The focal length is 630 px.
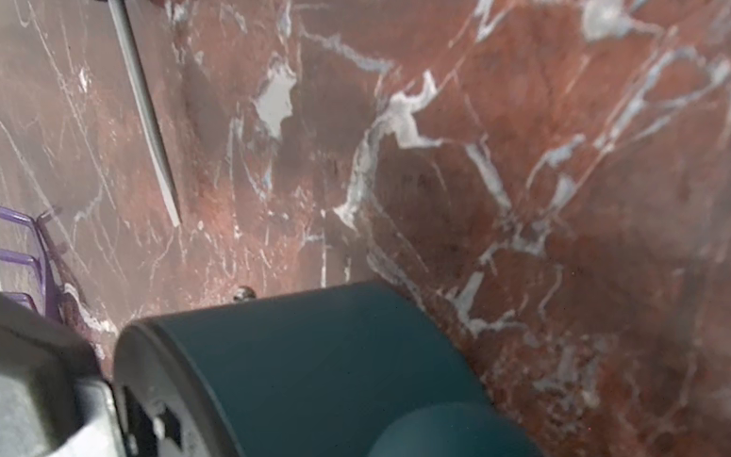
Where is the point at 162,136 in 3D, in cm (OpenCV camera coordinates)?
(-6.8, -2.7, 22.9)

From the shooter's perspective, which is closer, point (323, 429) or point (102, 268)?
point (323, 429)

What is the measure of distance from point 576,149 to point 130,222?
0.742 ft

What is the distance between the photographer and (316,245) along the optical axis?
164mm

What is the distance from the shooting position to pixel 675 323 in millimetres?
87

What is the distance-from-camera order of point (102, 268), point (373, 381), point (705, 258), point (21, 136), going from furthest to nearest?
point (21, 136) → point (102, 268) → point (373, 381) → point (705, 258)

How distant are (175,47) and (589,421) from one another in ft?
0.577

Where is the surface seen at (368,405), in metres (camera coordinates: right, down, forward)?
(0.001, 0.028, 0.102)

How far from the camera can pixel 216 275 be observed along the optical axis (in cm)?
21.8

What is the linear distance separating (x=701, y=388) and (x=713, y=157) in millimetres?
30

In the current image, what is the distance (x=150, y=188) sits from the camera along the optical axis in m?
0.258

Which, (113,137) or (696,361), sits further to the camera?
(113,137)

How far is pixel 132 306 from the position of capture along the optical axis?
0.985ft

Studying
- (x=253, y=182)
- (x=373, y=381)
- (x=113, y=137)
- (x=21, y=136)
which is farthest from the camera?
(x=21, y=136)

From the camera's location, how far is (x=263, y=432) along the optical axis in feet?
0.302

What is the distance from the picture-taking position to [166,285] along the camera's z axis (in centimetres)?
25.8

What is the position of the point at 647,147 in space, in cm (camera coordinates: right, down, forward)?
(4.0, -1.0, 9.0)

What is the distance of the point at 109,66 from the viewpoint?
0.909 ft

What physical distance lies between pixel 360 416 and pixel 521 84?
0.057 metres

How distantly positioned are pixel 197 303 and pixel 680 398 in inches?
7.17

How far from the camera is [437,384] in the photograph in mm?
112

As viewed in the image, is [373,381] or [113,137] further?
[113,137]

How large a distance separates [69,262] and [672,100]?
1.210 ft
